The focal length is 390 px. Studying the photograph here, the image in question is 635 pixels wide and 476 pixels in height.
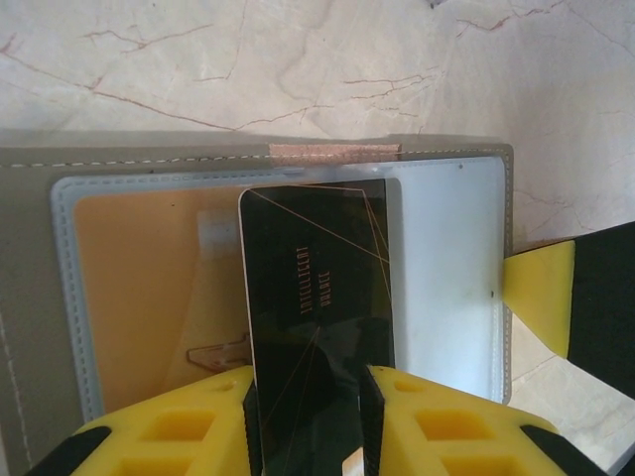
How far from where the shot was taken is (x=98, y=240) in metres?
0.080

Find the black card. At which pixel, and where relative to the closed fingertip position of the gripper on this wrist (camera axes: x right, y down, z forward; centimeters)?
(316, 297), offset (0.0, -2.1, -0.1)

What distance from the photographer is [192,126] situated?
0.089 m

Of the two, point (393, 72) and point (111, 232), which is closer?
point (111, 232)

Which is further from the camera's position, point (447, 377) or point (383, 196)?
point (447, 377)

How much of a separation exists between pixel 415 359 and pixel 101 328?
9.1 centimetres

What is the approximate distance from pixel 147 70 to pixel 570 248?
0.389 ft

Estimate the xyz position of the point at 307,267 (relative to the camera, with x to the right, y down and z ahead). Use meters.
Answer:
(-0.001, 0.006, 0.090)

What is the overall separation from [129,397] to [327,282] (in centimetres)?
5.1

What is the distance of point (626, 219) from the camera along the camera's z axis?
0.683 feet

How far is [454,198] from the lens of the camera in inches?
5.13

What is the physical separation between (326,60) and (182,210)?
5.7 cm

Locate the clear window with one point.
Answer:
(446, 248)

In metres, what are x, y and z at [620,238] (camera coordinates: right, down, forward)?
(0.081, 0.000, 0.101)

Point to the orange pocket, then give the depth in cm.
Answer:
[149, 288], 8.5 cm

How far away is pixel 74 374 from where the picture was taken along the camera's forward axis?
0.081m

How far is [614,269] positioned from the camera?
0.102 metres

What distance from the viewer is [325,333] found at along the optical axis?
0.094 m

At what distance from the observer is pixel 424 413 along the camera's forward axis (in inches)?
2.66
